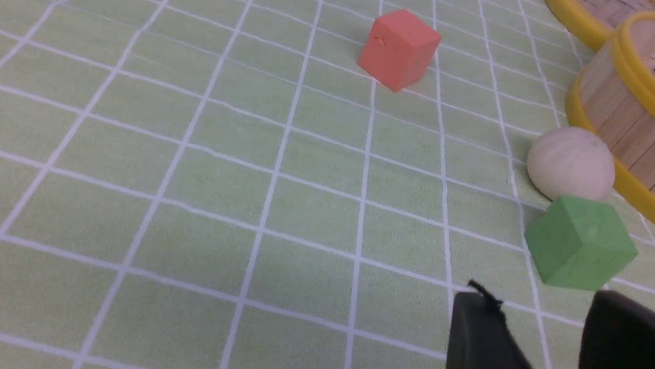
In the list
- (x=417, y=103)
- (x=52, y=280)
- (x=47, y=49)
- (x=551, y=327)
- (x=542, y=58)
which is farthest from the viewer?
(x=542, y=58)

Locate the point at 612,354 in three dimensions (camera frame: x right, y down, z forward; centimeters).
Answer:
(5.5, 3.3, 10.6)

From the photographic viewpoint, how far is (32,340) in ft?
0.623

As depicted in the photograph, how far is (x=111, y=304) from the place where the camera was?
0.207 metres

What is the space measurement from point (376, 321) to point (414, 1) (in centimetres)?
32.3

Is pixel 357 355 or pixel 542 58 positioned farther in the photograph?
pixel 542 58

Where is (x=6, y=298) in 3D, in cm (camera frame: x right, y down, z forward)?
(-11.5, 4.1, 19.7)

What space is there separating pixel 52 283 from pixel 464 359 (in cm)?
17.1

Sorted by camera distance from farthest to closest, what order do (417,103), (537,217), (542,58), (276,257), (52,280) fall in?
(542,58)
(417,103)
(537,217)
(276,257)
(52,280)

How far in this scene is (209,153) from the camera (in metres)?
0.276

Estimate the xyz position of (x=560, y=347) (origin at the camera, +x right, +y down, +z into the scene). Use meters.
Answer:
(0.111, 0.078, 0.263)

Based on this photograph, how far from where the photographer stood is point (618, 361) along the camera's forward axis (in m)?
0.104

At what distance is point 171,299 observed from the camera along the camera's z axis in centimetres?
21.6

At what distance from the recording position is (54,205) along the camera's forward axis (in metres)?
0.228

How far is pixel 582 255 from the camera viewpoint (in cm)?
27.3

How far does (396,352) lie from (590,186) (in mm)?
166

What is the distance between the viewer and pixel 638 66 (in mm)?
363

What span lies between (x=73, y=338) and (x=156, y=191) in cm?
7.6

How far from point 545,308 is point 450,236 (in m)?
0.058

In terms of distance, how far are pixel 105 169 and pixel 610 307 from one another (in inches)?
8.36

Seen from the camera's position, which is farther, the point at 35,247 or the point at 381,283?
the point at 381,283

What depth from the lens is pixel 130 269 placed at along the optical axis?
21.9cm

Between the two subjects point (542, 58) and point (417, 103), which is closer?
point (417, 103)
